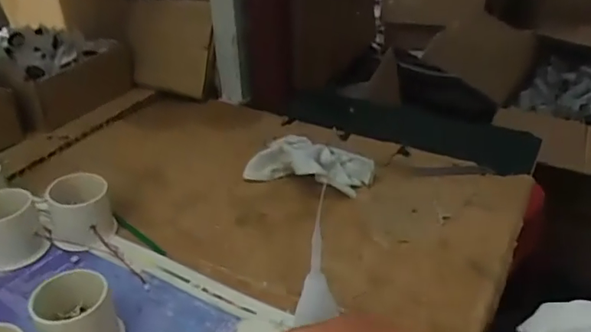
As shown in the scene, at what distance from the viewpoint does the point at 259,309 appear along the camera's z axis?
408 mm

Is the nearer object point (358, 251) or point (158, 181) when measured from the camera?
point (358, 251)

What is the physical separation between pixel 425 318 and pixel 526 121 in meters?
0.984

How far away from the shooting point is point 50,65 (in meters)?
0.652

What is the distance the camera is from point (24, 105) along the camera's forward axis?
62.4 centimetres

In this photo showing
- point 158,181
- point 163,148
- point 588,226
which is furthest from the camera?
point 588,226

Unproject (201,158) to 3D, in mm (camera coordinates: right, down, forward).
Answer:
(-111, -9, 604)

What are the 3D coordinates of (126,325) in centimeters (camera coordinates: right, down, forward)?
(-13.0, 12.3, 39.2)

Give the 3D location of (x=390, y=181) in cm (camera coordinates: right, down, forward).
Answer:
(10.5, 1.7, 56.5)

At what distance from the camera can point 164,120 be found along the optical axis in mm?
685

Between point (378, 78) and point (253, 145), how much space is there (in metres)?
0.550

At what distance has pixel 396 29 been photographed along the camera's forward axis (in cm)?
238.9

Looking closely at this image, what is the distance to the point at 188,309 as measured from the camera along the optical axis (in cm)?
40.8

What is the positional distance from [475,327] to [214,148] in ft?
1.187

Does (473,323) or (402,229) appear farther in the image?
(402,229)

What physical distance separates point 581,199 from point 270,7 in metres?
1.073

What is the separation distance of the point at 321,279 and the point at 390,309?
0.094 metres

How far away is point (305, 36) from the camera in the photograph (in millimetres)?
1164

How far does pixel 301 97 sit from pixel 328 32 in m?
0.385

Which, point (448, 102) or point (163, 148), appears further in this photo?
point (448, 102)

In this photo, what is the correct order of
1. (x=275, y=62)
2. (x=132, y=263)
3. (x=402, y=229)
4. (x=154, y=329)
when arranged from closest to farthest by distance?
(x=154, y=329) < (x=132, y=263) < (x=402, y=229) < (x=275, y=62)

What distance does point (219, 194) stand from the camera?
54.8cm

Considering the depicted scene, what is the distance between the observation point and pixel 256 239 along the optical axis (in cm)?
48.3
